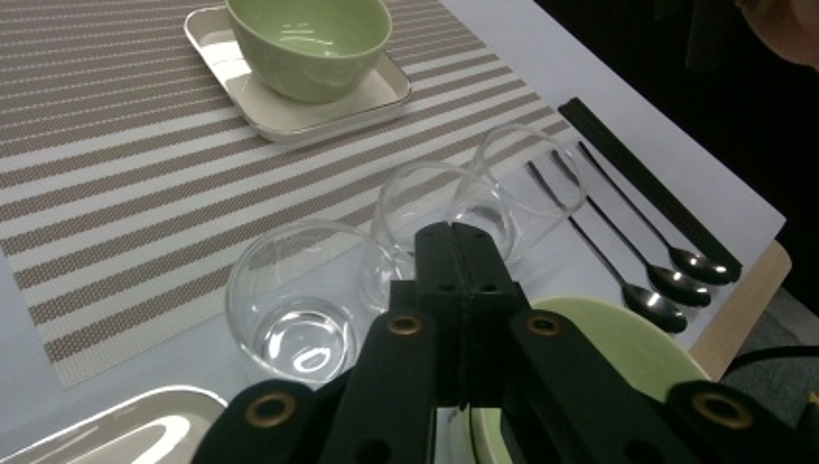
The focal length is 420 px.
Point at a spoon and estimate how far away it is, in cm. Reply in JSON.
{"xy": [698, 265], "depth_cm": 36.4}
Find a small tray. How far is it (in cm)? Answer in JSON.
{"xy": [284, 120], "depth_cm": 32.4}
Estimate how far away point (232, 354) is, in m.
0.227
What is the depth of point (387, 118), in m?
0.366
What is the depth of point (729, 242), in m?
0.415
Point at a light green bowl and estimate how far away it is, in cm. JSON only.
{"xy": [311, 41], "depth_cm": 36.6}
